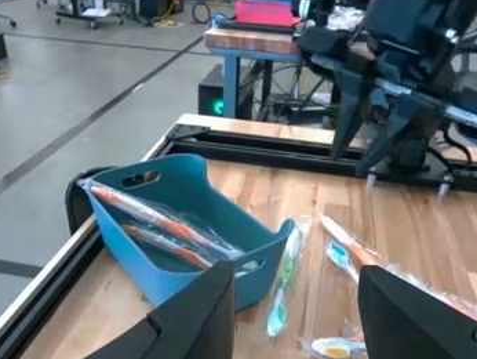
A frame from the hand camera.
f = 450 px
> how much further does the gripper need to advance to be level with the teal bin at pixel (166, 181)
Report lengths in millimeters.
411
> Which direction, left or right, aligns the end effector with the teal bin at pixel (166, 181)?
left
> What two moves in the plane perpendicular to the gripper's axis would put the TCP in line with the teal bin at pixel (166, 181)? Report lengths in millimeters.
121 to the left; 89 down
